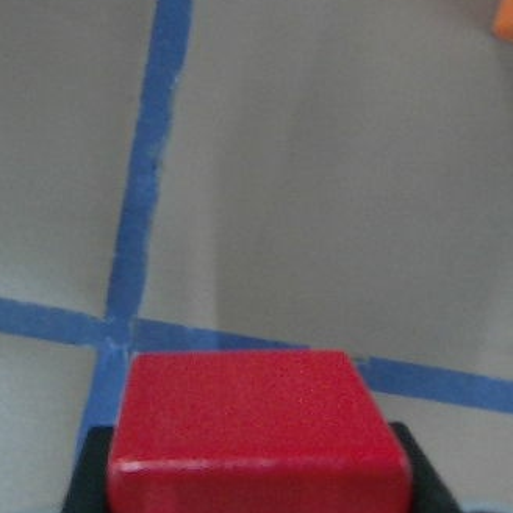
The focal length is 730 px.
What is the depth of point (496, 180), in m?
0.195
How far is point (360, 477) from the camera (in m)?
0.122
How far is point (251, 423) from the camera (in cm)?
13.4
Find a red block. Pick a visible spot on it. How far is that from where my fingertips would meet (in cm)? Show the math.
Where the fingertips would meet: at (244, 465), depth: about 16.0 cm
Red block: at (258, 463), depth: about 12.2 cm
Ahead = object depth - fingertip depth = 12.2 - 16.0 = -3.8 cm
Right of the fingertips: about -0.1 cm
Down from the fingertips: about -1.4 cm
Straight-line distance = sqrt(ahead^2 + right^2 + down^2) = sqrt((-3.8)^2 + (-0.1)^2 + (-1.4)^2) = 4.1 cm
